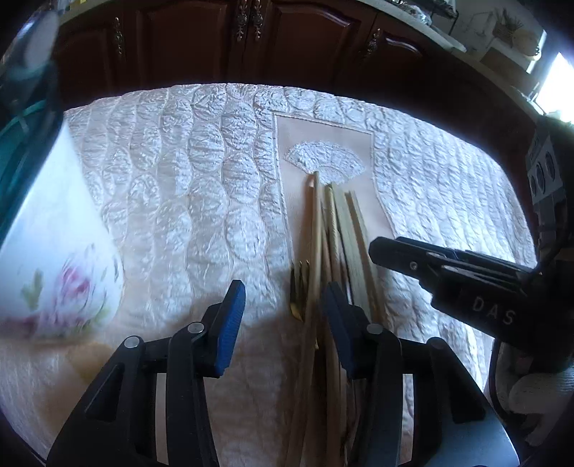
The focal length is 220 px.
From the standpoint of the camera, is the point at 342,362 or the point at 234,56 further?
the point at 234,56

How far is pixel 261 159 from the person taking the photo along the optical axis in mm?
177

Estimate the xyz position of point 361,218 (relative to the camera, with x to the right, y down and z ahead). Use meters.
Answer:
(0.065, -0.014, 0.178)

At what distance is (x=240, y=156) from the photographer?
17.2cm

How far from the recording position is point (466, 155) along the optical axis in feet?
0.793

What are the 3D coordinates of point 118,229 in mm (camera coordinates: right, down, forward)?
(-129, -5, 138)

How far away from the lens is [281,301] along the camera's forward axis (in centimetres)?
13.8

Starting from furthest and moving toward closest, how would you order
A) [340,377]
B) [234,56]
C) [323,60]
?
1. [323,60]
2. [234,56]
3. [340,377]

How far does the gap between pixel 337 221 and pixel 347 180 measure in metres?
0.049

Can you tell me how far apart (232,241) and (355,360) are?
112mm

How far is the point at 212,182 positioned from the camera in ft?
0.543

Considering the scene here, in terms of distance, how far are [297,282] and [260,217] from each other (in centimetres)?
5.5

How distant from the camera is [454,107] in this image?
1.887 feet

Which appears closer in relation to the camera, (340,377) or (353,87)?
(340,377)

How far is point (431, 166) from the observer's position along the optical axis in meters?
0.219

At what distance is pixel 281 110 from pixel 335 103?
58 millimetres

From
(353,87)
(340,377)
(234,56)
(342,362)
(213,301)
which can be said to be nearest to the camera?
(342,362)

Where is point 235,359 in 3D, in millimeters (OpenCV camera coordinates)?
(-29, 73, 114)

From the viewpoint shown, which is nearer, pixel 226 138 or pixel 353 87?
pixel 226 138

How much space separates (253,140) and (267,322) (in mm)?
143

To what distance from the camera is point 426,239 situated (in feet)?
0.627

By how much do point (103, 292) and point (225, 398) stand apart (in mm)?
92

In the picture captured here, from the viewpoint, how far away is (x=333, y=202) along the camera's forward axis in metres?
0.178
